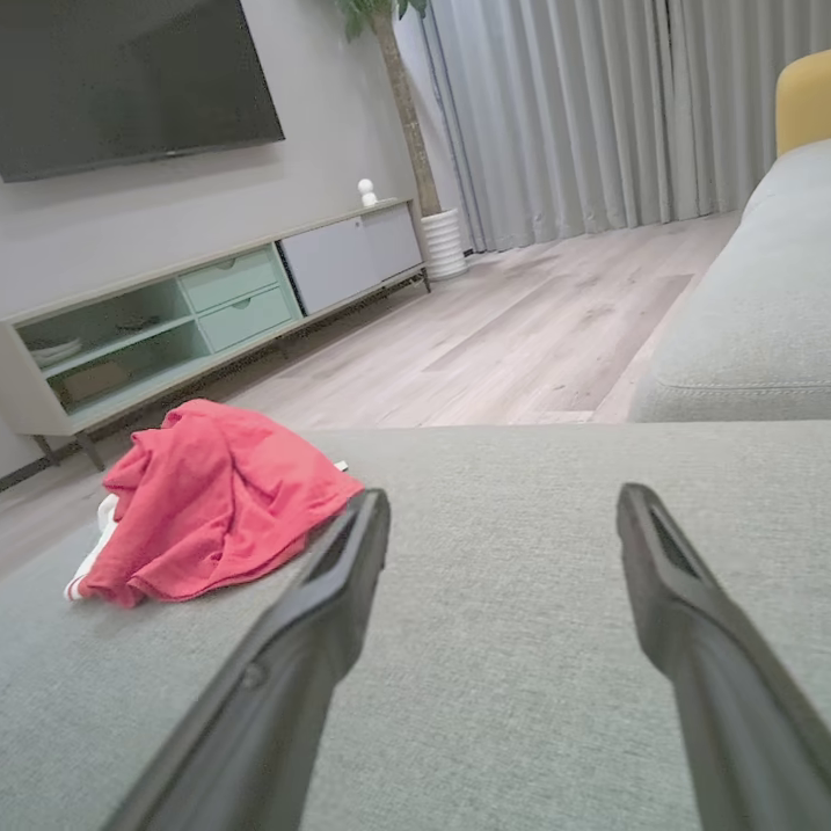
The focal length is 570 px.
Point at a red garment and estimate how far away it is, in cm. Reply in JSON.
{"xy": [224, 485], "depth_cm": 40.5}
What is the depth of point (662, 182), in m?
3.24
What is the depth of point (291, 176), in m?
2.66
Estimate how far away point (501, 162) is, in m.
3.59
